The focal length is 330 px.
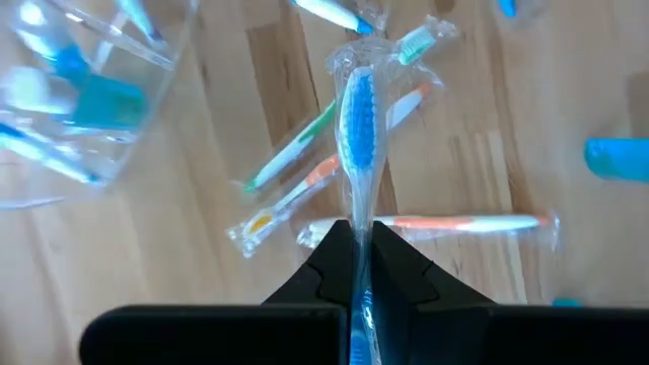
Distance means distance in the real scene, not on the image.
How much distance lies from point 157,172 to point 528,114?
299mm

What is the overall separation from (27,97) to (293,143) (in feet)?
0.518

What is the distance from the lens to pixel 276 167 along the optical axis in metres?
0.258

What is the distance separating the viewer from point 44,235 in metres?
0.285

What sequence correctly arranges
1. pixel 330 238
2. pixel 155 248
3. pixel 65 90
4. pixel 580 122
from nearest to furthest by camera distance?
pixel 330 238 < pixel 65 90 < pixel 580 122 < pixel 155 248

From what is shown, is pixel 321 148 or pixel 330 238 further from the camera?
pixel 321 148

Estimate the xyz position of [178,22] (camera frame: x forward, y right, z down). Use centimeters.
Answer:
(25.8, -11.7, -12.9)

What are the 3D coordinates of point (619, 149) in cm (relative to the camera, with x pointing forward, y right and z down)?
(21.9, 19.7, -2.4)

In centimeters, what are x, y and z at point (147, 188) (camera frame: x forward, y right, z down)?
(27.4, -15.1, 0.2)

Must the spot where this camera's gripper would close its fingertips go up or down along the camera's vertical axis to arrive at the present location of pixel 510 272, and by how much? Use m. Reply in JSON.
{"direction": "down", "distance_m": 0.050}

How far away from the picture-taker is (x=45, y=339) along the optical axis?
0.966ft

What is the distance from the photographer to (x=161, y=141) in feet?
0.884

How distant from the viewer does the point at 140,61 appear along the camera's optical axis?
26.3cm

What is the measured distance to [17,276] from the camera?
290 millimetres

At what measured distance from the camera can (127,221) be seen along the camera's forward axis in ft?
0.913

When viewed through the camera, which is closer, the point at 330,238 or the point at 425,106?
the point at 330,238

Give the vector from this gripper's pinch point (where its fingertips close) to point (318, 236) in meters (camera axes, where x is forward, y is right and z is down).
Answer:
(0.150, -0.016, 0.021)

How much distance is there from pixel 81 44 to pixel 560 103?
1.249 feet

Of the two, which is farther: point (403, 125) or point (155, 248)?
point (155, 248)

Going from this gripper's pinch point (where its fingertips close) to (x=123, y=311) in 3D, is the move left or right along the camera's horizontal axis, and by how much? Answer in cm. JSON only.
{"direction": "left", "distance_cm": 3.2}

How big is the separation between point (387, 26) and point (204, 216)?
0.210 m

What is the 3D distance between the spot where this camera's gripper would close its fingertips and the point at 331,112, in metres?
0.162

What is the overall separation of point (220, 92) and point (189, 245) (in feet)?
0.426

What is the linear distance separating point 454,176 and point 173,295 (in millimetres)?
255

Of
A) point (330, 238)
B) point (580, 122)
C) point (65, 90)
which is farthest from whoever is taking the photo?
point (580, 122)

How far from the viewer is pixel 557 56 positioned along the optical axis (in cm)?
24.3

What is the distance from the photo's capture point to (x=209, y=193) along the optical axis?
271mm
